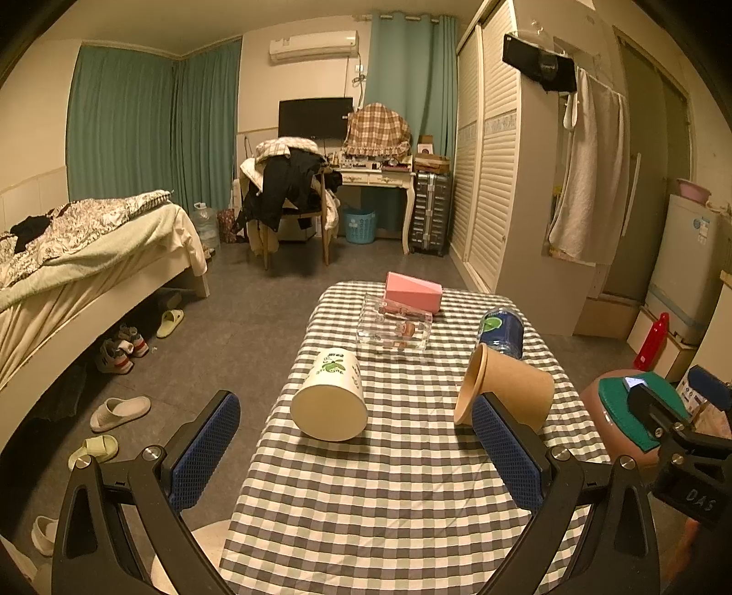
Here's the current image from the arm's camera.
pixel (229, 314) camera range: 4.7ft.
distance from camera to pixel (187, 301): 5.1ft.
dist pixel (175, 400) to pixel (229, 314): 2.1ft.
pixel (255, 475) camera distance: 0.7ft.
farther from viewpoint pixel (175, 400) vs pixel (378, 512): Pixel (175, 400).
